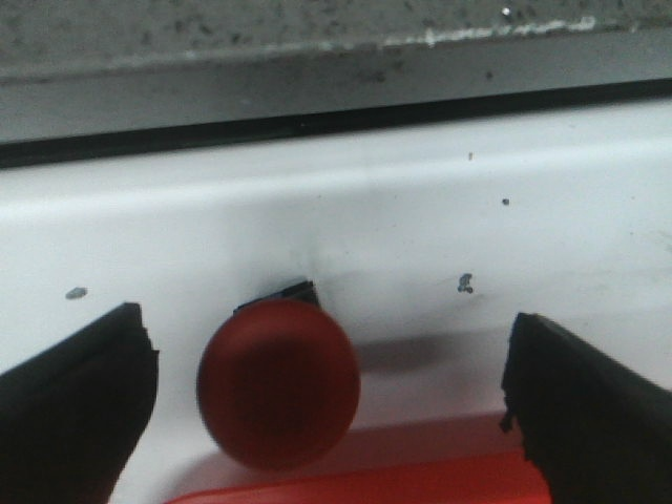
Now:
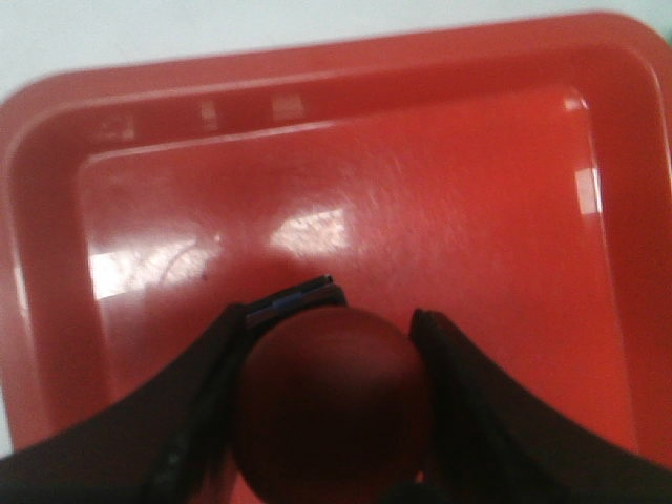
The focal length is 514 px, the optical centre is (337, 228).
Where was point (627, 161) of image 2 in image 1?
out of view
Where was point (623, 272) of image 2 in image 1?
out of view
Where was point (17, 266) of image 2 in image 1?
out of view
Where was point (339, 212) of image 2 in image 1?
out of view
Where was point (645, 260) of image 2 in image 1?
out of view
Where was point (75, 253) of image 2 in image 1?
out of view
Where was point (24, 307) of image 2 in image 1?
out of view
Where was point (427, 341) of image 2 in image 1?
on the gripper
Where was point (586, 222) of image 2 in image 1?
out of view
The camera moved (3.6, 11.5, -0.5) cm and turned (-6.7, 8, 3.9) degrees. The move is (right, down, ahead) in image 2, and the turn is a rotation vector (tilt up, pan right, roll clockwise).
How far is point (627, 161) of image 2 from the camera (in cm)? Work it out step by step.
In image 1: out of view, so can't triangulate
Estimated depth ~ 21.5 cm
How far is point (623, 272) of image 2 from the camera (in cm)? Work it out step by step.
In image 1: out of view, so can't triangulate
Estimated depth ~ 22.7 cm
